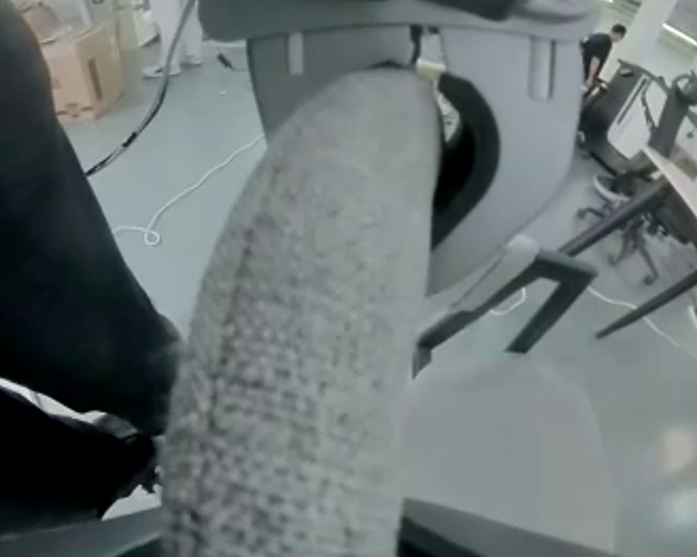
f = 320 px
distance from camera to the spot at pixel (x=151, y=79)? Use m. 2.070 meters from the camera.
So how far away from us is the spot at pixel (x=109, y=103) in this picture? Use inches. Maybe 67.8 inches.
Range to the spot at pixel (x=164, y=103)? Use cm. It's roughly 184.0 centimeters from the lens.
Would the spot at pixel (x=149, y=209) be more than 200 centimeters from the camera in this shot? no
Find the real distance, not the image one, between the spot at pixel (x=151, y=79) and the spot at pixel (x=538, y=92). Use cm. approx 297.1 centimeters
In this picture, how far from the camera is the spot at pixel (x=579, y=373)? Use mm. Approximately 1217 millimeters.
